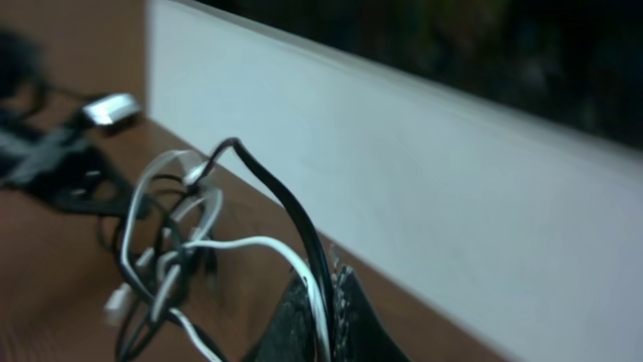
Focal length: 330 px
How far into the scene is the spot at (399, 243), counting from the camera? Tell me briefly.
64.9 cm or so.

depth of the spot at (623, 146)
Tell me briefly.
Looks like 46.6 cm.

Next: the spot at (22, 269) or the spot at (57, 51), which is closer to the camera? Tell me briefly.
The spot at (22, 269) sits closer.

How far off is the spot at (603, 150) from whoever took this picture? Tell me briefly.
Looks like 45.5 cm.

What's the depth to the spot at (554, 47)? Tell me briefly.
It's roughly 49.8 cm from the lens.

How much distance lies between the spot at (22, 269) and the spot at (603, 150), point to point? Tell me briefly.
About 86.5 cm apart.

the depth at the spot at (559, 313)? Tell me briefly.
The depth is 51.5 cm.

